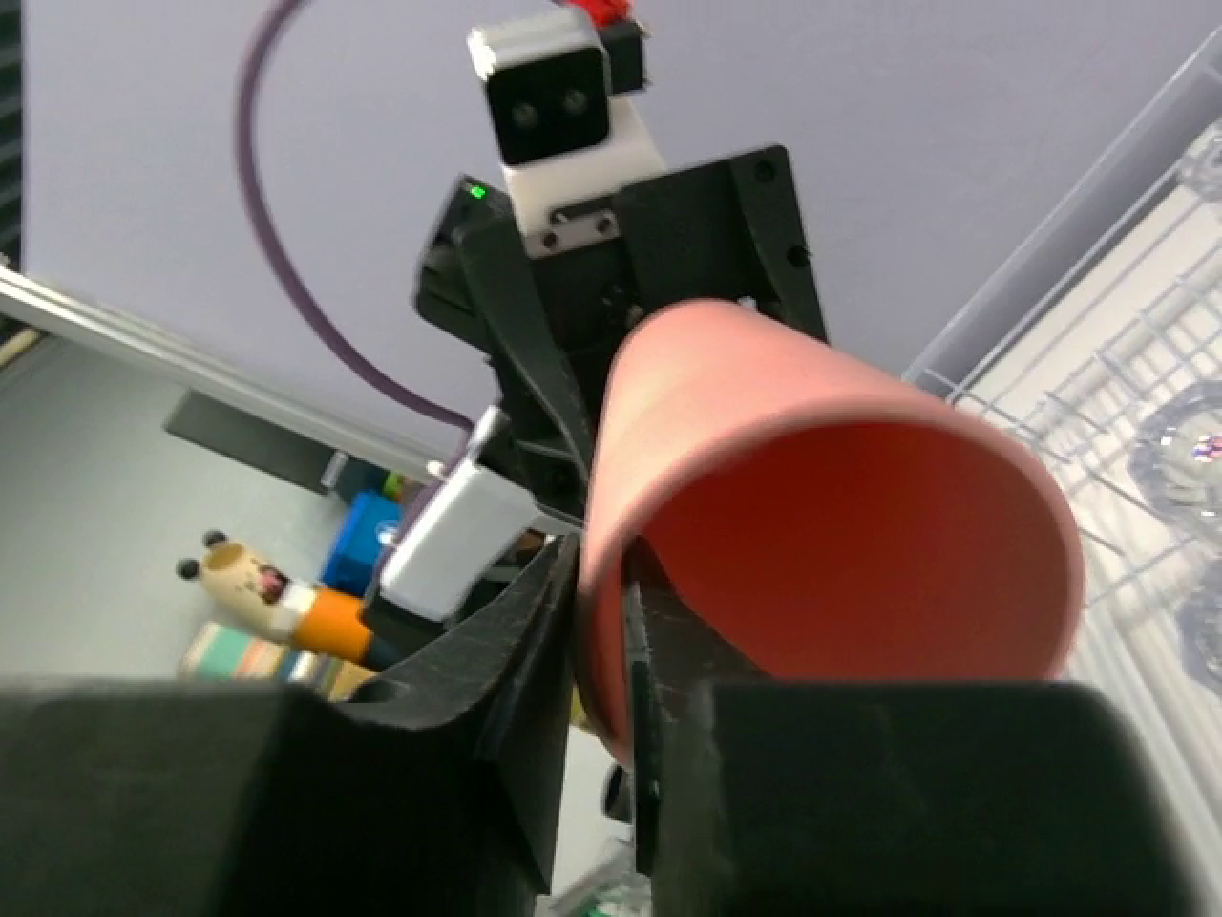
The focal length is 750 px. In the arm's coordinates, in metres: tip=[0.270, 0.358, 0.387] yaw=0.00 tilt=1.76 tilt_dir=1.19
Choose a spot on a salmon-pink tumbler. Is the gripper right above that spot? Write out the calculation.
Salmon-pink tumbler: pixel (850, 526)
Where the gripper would land: (856, 661)
Offset right in the picture ≈ 0.016 m
Offset up in the picture ≈ 0.030 m
Picture right, in the arm's axes = (cos(yaw), sin(yaw)) = (cos(0.00), sin(0.00)) = (1.000, 0.000)
Picture up, in the arm's axes = (-sin(yaw), cos(yaw)) = (0.000, 1.000)
Move = offset right * picture right + offset up * picture up = 0.016 * (1.000, 0.000) + 0.030 * (0.000, 1.000) = (0.016, 0.030) m
Target = tip + move = (0.270, 0.358) + (0.016, 0.030) = (0.286, 0.388) m
Length of the move = sqrt(0.016^2 + 0.030^2) = 0.034 m
Lined up (within 0.02 m)? 0.034 >= 0.02, so no
